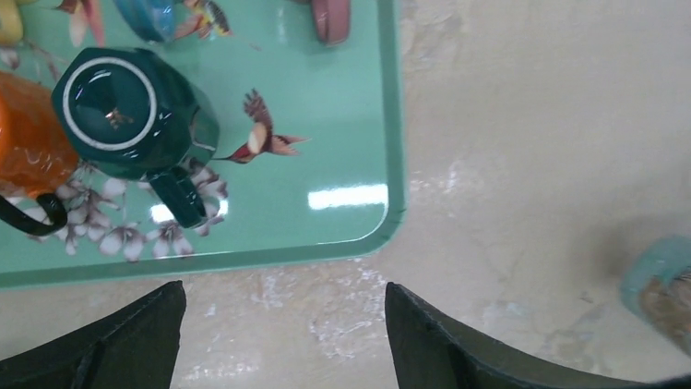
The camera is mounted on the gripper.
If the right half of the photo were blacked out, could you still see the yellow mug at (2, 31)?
yes
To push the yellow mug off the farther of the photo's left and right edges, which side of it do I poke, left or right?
left
